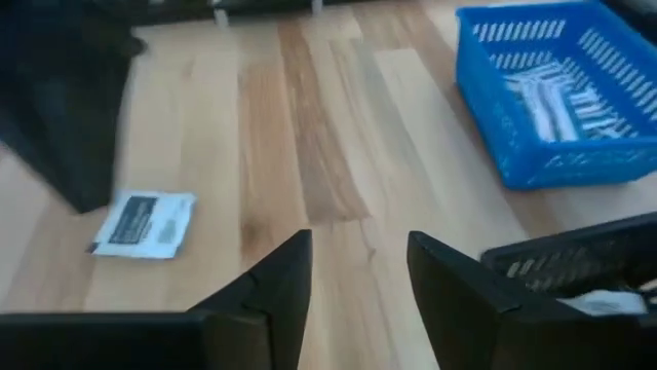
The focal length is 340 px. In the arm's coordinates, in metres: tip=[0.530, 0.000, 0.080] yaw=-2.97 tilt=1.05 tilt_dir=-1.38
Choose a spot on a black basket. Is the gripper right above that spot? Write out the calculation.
Black basket: pixel (555, 261)
Spot straight below the gripper: (354, 325)
Error right in the picture ≈ 0.092 m
Error up in the picture ≈ 0.017 m
Picture right, in the arm's axes = (cos(yaw), sin(yaw)) = (cos(-2.97), sin(-2.97)) = (-0.985, -0.171)
Picture up, in the arm's axes = (-sin(yaw), cos(yaw)) = (0.171, -0.985)
Move = error right · picture right + error up · picture up = 0.092 · (-0.985, -0.171) + 0.017 · (0.171, -0.985) = (-0.088, -0.032) m
Target = tip + move = (0.530, 0.000) + (-0.088, -0.032) = (0.442, -0.032) m
Length of the move = √((-0.088)² + (-0.032)²) = 0.094 m
Lined up (within 0.02 m)? 0.094 ≥ 0.02, so no
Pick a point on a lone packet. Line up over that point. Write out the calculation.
Lone packet: pixel (144, 223)
Spot straight below the gripper: (354, 325)
Error right in the picture ≈ -0.133 m
Error up in the picture ≈ 0.064 m
Picture right, in the arm's axes = (cos(yaw), sin(yaw)) = (cos(-2.97), sin(-2.97)) = (-0.985, -0.171)
Picture up, in the arm's axes = (-sin(yaw), cos(yaw)) = (0.171, -0.985)
Move = error right · picture right + error up · picture up = -0.133 · (-0.985, -0.171) + 0.064 · (0.171, -0.985) = (0.142, -0.040) m
Target = tip + move = (0.530, 0.000) + (0.142, -0.040) = (0.672, -0.040) m
Length of the move = √(0.142² + (-0.040)²) = 0.148 m
Lined up to begin with (within 0.02 m)? 0.148 ≥ 0.02, so no
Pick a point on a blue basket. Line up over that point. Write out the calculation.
Blue basket: pixel (513, 163)
Spot straight below the gripper: (354, 325)
Error right in the picture ≈ 0.102 m
Error up in the picture ≈ 0.087 m
Picture right, in the arm's axes = (cos(yaw), sin(yaw)) = (cos(-2.97), sin(-2.97)) = (-0.985, -0.171)
Picture up, in the arm's axes = (-sin(yaw), cos(yaw)) = (0.171, -0.985)
Move = error right · picture right + error up · picture up = 0.102 · (-0.985, -0.171) + 0.087 · (0.171, -0.985) = (-0.086, -0.103) m
Target = tip + move = (0.530, 0.000) + (-0.086, -0.103) = (0.444, -0.103) m
Length of the move = √((-0.086)² + (-0.103)²) = 0.134 m
Lined up to begin with (within 0.02 m)? 0.134 ≥ 0.02, so no
